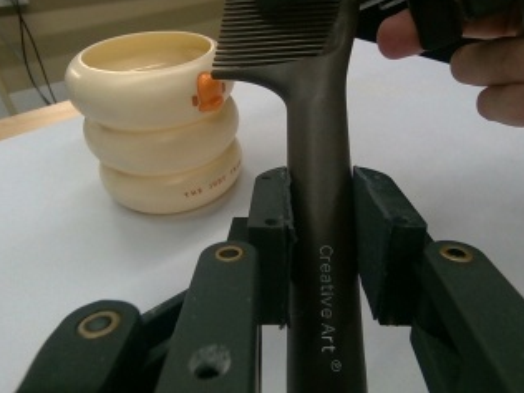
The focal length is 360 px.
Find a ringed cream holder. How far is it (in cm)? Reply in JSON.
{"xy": [158, 108], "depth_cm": 19.8}
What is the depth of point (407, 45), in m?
0.15
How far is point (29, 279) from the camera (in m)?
0.21
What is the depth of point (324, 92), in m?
0.10
